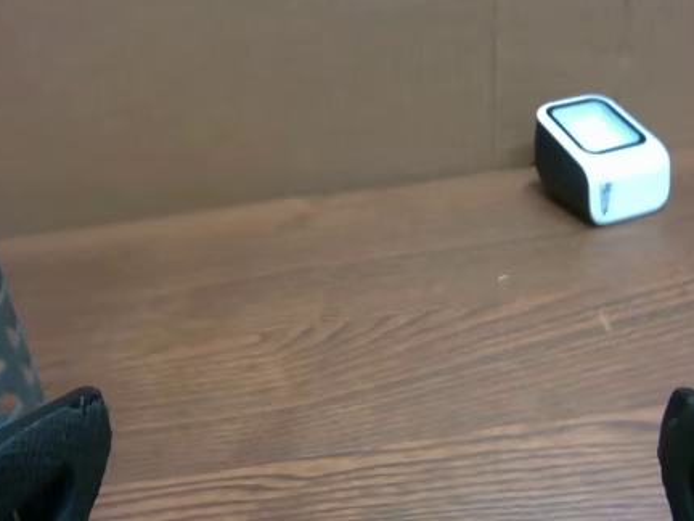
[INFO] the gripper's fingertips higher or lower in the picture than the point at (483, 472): higher
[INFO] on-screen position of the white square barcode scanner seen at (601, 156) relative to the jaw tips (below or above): above
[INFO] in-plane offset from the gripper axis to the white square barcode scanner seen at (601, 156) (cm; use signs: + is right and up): (+20.7, -7.5)
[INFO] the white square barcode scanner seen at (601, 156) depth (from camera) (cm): 47.8
